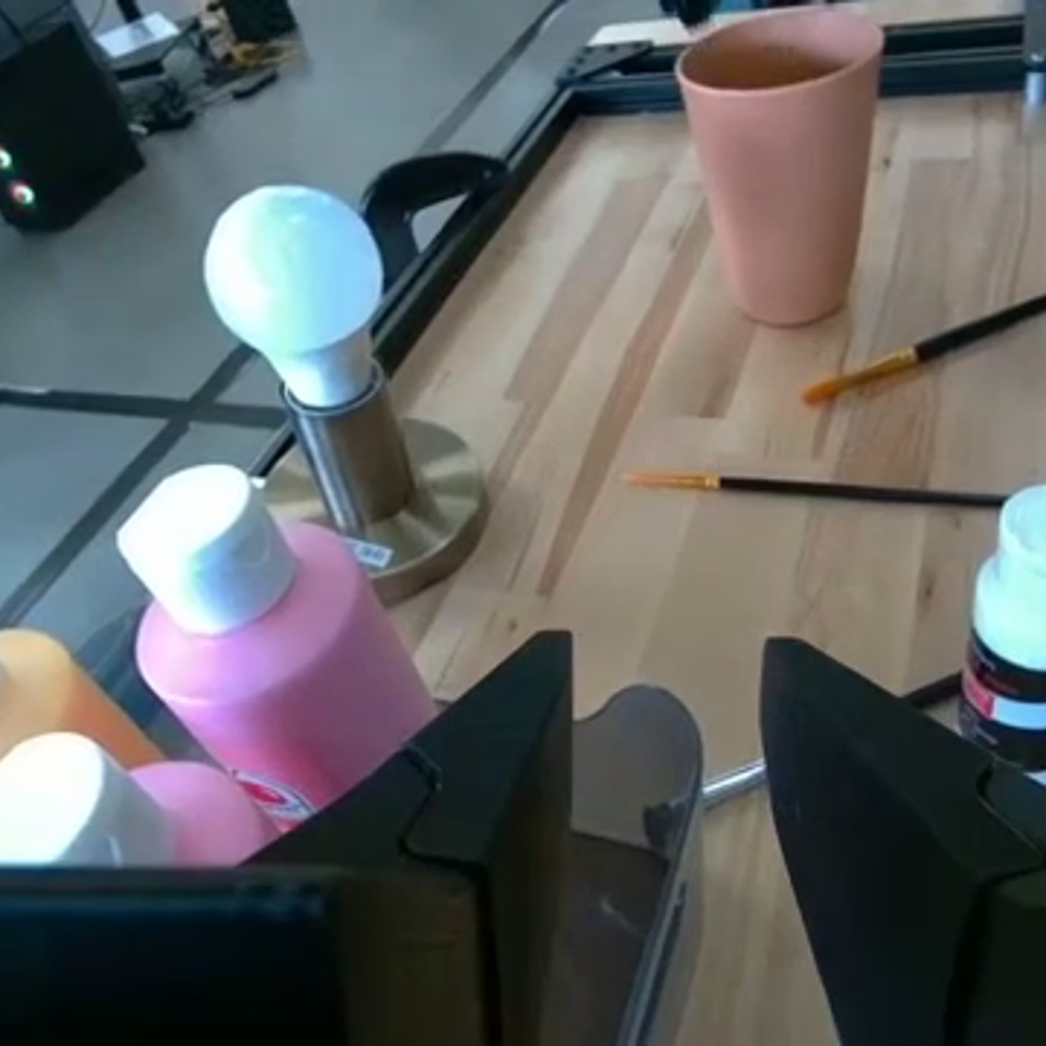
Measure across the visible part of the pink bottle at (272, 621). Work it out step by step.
True size ≈ 4.8 cm
Opposite edges: (174, 710), (349, 553)
Size in pixels = √((349 − 174)² + (710 − 553)²) = 235 px
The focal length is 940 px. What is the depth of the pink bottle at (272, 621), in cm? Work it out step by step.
Distance = focal length × true size / size in pixels = 940 × 4.8 / 235 = 19.2 cm
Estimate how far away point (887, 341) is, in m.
0.442
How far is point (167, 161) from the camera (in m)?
3.315
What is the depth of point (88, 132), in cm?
309.1
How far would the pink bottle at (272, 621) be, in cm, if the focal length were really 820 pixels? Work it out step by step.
Distance = focal length × true size / size in pixels = 820 × 4.8 / 235 = 16.7 cm
